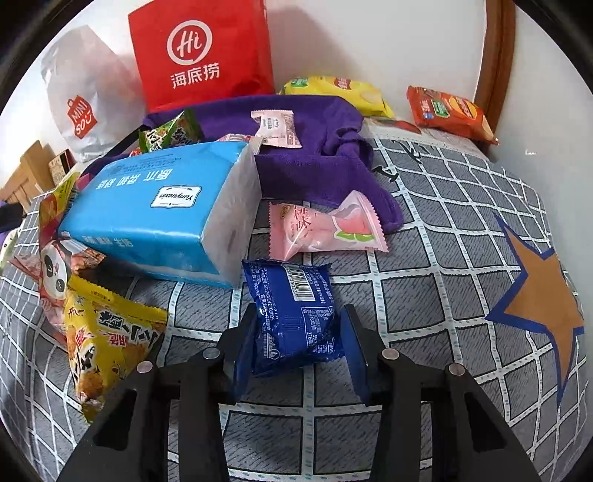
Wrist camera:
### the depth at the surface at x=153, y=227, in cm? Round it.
9

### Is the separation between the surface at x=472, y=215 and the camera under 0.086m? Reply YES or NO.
NO

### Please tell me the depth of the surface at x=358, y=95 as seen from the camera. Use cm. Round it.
29

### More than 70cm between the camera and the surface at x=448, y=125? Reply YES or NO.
NO

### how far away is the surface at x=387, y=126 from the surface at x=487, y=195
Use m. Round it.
0.18

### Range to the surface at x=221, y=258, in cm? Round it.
11

